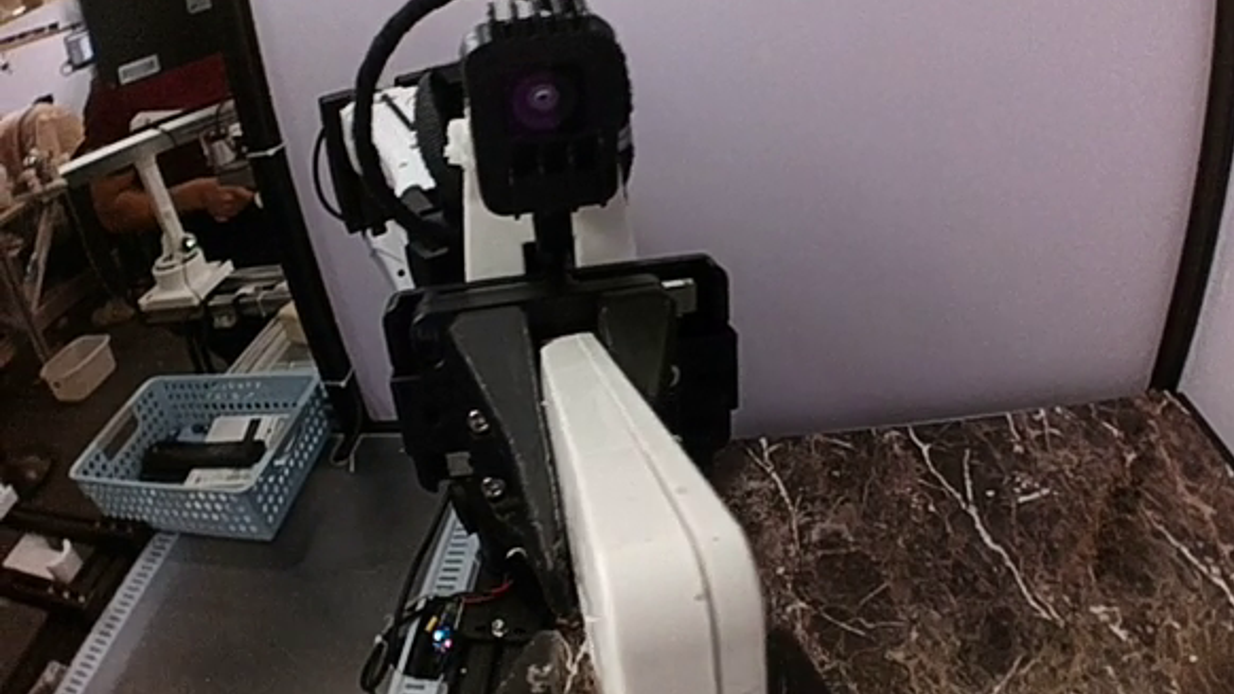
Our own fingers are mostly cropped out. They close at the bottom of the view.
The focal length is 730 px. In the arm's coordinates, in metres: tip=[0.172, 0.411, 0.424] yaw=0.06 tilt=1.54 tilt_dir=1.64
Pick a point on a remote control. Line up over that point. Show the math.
Remote control: at (639, 525)
Where the gripper would land: (661, 661)
Gap right in the picture ≈ 0.000 m
Gap up in the picture ≈ -0.002 m
Picture right, in the arm's axes = (cos(yaw), sin(yaw)) = (cos(0.06), sin(0.06)) = (0.998, 0.060)
Picture up, in the arm's axes = (-sin(yaw), cos(yaw)) = (-0.060, 0.998)
Move = gap right * picture right + gap up * picture up = 0.000 * (0.998, 0.060) + (-0.002) * (-0.060, 0.998) = (0.000, -0.002) m
Target = tip + move = (0.172, 0.411) + (0.000, -0.002) = (0.172, 0.409) m
Distance to move = sqrt(0.000^2 + (-0.002)^2) = 0.002 m
Lined up before the move (within 0.02 m)? 0.002 < 0.02, so yes
